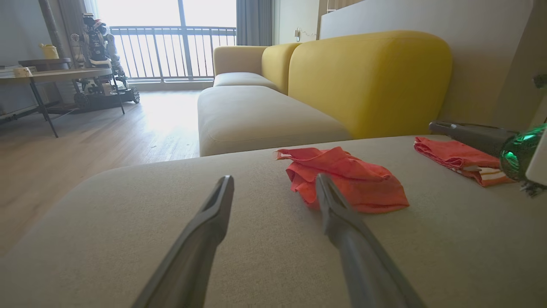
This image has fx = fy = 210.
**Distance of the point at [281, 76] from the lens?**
1.87 metres or so.

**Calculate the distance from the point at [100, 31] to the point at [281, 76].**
Close to 2.17 metres.

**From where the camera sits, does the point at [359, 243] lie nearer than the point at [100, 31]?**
Yes

